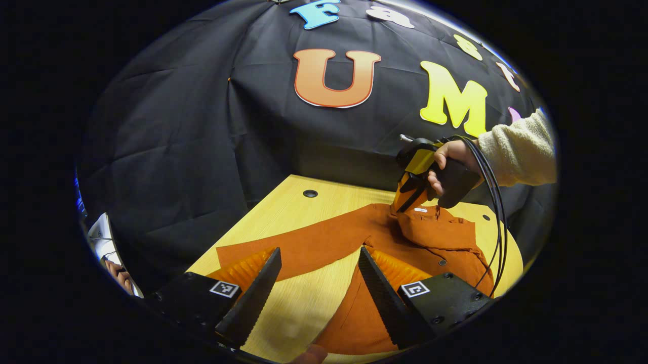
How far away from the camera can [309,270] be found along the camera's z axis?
11.23 inches

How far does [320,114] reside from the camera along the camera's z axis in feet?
1.697

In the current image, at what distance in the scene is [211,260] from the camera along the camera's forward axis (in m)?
0.252

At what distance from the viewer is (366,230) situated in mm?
413

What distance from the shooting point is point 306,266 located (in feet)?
0.960

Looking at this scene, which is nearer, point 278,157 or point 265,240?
point 265,240

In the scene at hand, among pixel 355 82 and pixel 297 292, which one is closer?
pixel 297 292

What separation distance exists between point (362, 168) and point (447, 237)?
0.421m

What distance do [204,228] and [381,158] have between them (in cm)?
83.3

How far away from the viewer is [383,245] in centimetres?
35.8

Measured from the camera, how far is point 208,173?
539 mm

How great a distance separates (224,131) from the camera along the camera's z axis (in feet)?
1.725

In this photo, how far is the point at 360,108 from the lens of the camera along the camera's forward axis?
0.485 metres

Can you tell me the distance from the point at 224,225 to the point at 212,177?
0.904 ft

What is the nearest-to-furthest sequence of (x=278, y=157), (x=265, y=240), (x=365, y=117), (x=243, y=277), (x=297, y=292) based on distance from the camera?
(x=243, y=277), (x=297, y=292), (x=265, y=240), (x=365, y=117), (x=278, y=157)

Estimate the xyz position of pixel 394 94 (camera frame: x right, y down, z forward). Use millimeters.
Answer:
(244, -357, 435)

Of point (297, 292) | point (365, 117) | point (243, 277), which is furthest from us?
point (365, 117)

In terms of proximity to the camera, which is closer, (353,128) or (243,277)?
(243,277)

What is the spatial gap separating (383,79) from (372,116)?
0.173 meters

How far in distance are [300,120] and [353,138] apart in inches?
8.01

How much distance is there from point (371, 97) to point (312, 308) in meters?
0.662

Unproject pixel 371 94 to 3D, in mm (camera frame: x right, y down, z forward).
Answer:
(167, -355, 455)

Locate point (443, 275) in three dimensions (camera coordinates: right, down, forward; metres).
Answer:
(0.079, 0.067, 0.068)
